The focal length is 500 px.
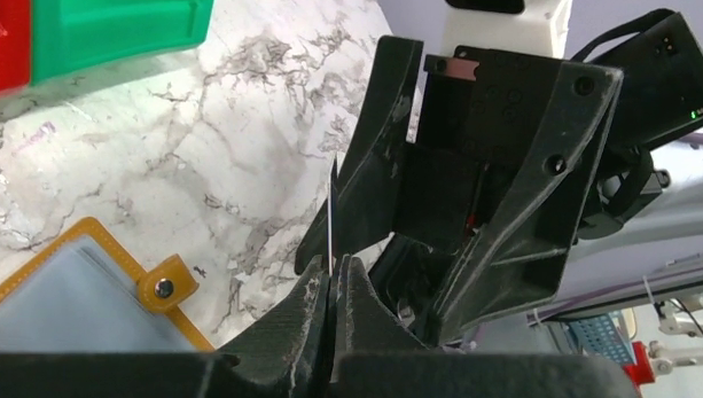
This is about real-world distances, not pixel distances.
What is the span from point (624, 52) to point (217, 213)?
249mm

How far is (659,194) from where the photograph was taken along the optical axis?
0.329m

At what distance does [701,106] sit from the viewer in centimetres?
24.4

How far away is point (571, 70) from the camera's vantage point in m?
0.189

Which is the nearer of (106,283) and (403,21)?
(106,283)

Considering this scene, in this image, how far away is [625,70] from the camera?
0.253 meters

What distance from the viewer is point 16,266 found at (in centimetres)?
20.7

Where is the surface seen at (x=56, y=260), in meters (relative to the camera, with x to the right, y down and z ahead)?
(-0.129, 0.027, 0.217)

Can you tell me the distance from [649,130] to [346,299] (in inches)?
9.02

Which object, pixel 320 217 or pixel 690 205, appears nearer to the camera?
pixel 320 217

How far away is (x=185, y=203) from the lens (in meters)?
0.293

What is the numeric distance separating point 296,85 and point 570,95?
29.3 centimetres

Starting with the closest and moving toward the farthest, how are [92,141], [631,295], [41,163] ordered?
[41,163] → [92,141] → [631,295]

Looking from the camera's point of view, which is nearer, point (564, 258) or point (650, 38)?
point (564, 258)

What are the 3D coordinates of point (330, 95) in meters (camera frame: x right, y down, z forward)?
(-0.020, -0.101, 0.490)

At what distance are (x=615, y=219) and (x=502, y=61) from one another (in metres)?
0.168

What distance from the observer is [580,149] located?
7.29 inches

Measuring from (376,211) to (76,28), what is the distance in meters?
0.154

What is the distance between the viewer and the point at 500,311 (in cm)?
19.7

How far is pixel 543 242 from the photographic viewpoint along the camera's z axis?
0.209m

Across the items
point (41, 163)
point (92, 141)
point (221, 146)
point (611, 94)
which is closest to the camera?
point (611, 94)

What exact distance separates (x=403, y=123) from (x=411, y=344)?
0.543 feet

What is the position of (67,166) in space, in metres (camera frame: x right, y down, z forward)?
(-0.137, -0.015, 0.241)
